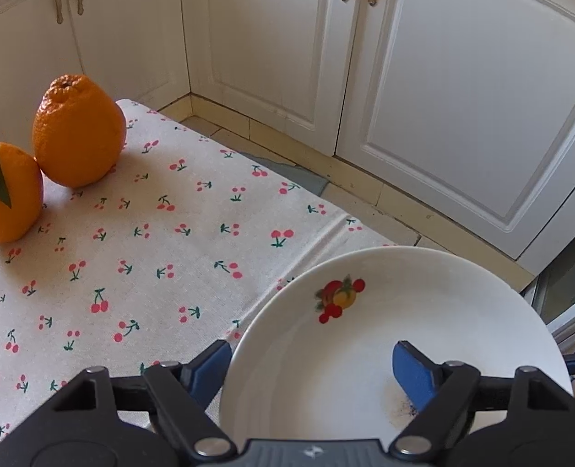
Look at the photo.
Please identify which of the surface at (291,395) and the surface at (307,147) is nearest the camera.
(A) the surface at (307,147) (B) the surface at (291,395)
(B)
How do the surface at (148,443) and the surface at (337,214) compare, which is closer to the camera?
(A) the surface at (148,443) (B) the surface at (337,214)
(A)
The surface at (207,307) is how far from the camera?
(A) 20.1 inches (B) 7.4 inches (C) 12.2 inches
(B)
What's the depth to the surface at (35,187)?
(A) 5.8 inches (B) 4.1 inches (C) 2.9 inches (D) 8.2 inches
(D)
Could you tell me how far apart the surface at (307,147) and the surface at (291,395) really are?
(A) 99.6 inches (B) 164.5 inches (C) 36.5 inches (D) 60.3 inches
(C)
